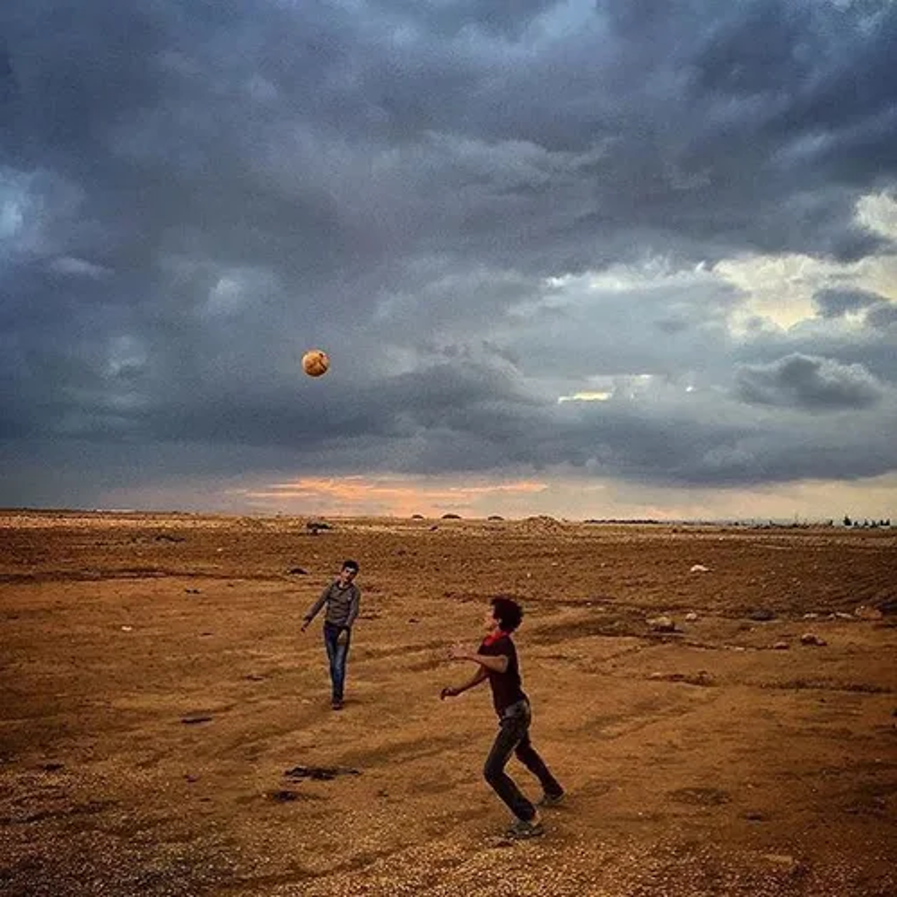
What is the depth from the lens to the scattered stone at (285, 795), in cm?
847.7
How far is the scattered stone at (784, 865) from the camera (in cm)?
683.2
